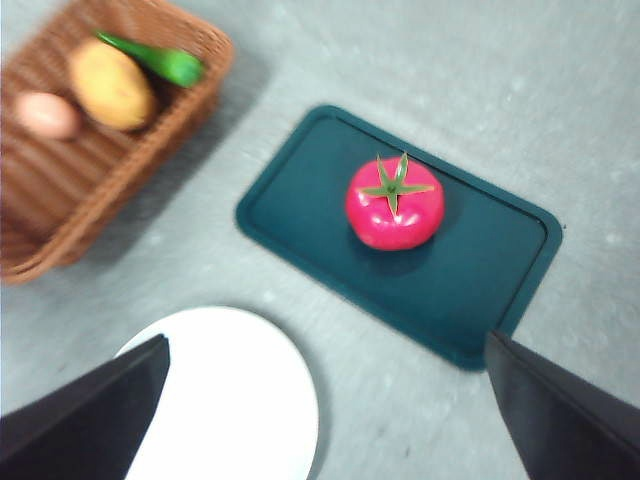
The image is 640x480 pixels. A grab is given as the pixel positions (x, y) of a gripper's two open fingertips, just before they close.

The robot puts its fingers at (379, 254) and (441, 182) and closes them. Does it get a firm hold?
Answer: Yes

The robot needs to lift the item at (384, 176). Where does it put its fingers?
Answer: [[340, 199], [449, 215]]

